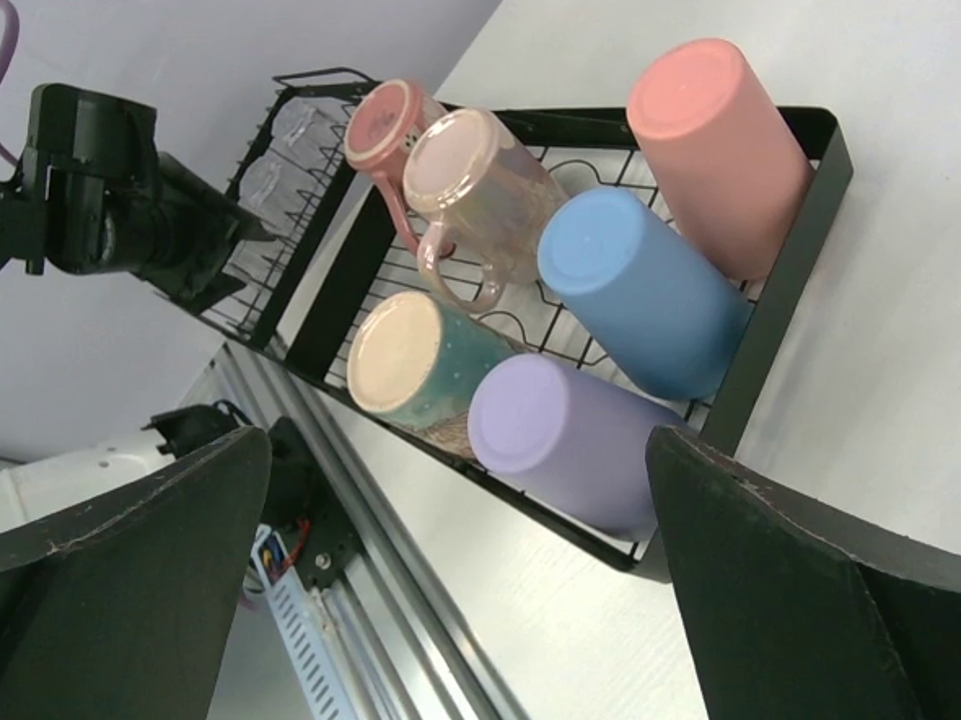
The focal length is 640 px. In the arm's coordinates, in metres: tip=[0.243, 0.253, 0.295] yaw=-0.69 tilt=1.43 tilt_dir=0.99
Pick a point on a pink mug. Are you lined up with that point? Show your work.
Pink mug: at (398, 109)
Where the gripper would land, going straight down: (769, 594)
Gap right in the image: about -0.165 m
Gap up in the image: about 0.357 m
Image right, in the arm's axes = (cos(yaw), sin(yaw)) = (cos(-0.69), sin(-0.69)) = (0.771, -0.637)
Image up, in the arm's axes = (-sin(yaw), cos(yaw)) = (0.637, 0.771)
Move = gap right * image right + gap up * image up = -0.165 * (0.771, -0.637) + 0.357 * (0.637, 0.771) = (0.100, 0.380) m
New position = tip + move = (0.243, 0.253) + (0.100, 0.380) = (0.343, 0.633) m
Length of the move = sqrt(0.100^2 + 0.380^2) = 0.393 m
Lined up (within 0.02 m)? 0.393 >= 0.02, so no
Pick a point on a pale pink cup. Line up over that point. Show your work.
Pale pink cup: at (727, 162)
Where the gripper would land, going straight down: (769, 594)
Gap right in the image: about 0.052 m (measured in the arm's xy plane; from this camera angle, the point appears left of the landing spot)
Gap up in the image: about 0.183 m
Image right, in the arm's axes = (cos(yaw), sin(yaw)) = (cos(-0.69), sin(-0.69)) = (0.771, -0.637)
Image up, in the arm's axes = (-sin(yaw), cos(yaw)) = (0.637, 0.771)
Move = gap right * image right + gap up * image up = 0.052 * (0.771, -0.637) + 0.183 * (0.637, 0.771) = (0.157, 0.108) m
New position = tip + move = (0.243, 0.253) + (0.157, 0.108) = (0.400, 0.361) m
Length of the move = sqrt(0.157^2 + 0.108^2) = 0.191 m
Lined up before moving (within 0.02 m)? 0.191 >= 0.02, so no
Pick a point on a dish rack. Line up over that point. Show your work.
Dish rack: at (587, 145)
Where the gripper would land, going straight down: (769, 594)
Gap right in the image: about -0.059 m
Gap up in the image: about 0.351 m
Image right, in the arm's axes = (cos(yaw), sin(yaw)) = (cos(-0.69), sin(-0.69)) = (0.771, -0.637)
Image up, in the arm's axes = (-sin(yaw), cos(yaw)) = (0.637, 0.771)
Move = gap right * image right + gap up * image up = -0.059 * (0.771, -0.637) + 0.351 * (0.637, 0.771) = (0.178, 0.308) m
New position = tip + move = (0.243, 0.253) + (0.178, 0.308) = (0.421, 0.561) m
Length of the move = sqrt(0.178^2 + 0.308^2) = 0.356 m
Lined up before moving (within 0.02 m)? 0.356 >= 0.02, so no
